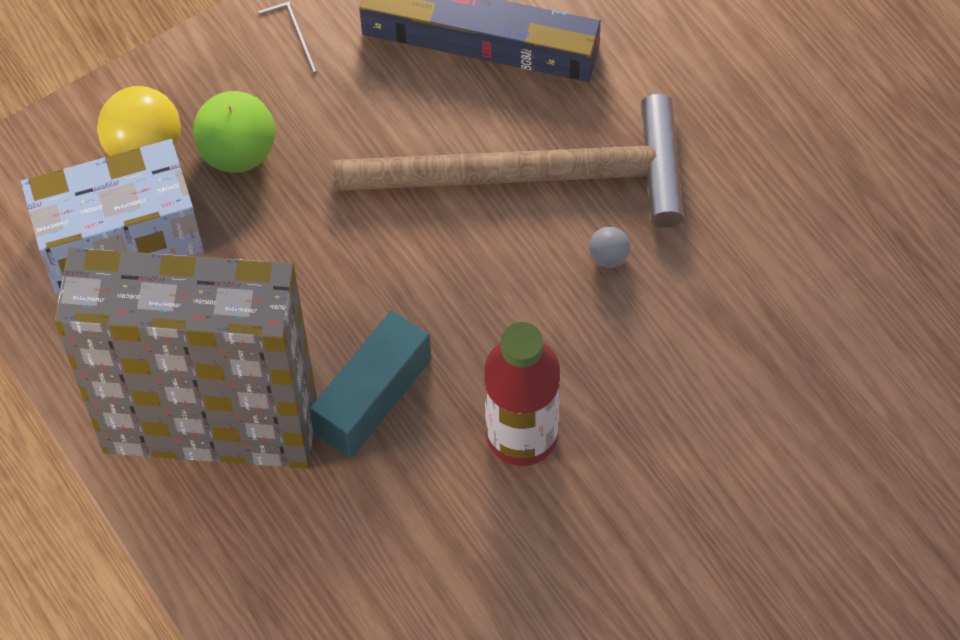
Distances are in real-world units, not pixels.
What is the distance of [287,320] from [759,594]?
420 mm

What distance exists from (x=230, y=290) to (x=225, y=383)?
0.088m

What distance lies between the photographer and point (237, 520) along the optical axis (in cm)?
189.6

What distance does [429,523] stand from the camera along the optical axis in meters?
1.893

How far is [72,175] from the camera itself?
1948 millimetres

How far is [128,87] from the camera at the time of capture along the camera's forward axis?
81.72 inches

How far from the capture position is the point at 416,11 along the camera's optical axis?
6.747 ft

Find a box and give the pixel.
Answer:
(490, 32)

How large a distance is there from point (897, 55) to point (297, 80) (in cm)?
50.1

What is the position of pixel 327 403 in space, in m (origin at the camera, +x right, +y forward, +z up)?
(-0.116, 1.889, -0.063)

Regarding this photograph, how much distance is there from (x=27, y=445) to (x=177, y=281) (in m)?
1.241

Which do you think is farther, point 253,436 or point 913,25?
point 913,25

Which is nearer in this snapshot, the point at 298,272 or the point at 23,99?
the point at 298,272

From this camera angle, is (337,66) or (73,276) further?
(337,66)

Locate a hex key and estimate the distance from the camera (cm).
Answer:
(297, 30), 209.5 cm

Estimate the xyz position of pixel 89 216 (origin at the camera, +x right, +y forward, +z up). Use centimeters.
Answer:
(-30.3, 193.1, 8.0)

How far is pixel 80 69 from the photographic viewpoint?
3.161m

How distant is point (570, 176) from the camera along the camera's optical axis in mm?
2012

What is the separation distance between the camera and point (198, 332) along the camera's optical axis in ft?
5.641
